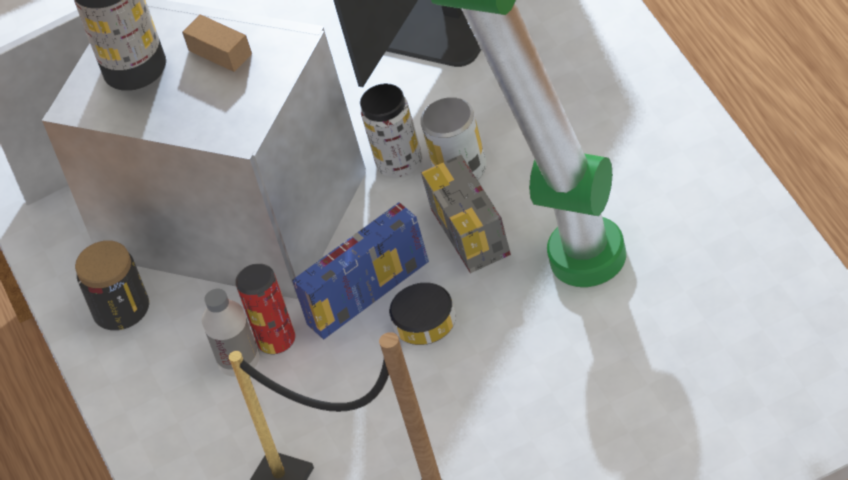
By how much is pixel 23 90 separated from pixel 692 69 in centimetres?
92.9

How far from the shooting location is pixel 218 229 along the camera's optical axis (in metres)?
4.044

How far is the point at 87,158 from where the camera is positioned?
4035 millimetres

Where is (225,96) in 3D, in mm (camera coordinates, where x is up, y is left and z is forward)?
(188, 260, 3973)

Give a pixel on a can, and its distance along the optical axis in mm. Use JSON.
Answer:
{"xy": [453, 133], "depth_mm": 4098}

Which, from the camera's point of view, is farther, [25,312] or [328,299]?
[25,312]

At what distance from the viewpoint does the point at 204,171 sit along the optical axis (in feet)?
12.964

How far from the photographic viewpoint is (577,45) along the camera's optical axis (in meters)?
4.314

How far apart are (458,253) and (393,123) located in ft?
0.656

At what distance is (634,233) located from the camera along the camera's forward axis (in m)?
4.066

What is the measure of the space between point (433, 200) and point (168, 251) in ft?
1.210

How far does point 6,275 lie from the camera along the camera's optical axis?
5124mm

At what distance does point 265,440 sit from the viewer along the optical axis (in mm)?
3829

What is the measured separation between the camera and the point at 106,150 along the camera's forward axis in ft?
13.131

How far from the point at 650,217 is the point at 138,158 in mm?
690

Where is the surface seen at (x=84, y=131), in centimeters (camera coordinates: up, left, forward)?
(14.3, 44.6, 398.8)

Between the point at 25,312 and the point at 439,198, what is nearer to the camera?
the point at 439,198

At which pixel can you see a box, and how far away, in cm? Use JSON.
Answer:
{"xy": [217, 42], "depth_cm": 398.7}

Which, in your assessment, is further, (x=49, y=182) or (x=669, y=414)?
(x=49, y=182)
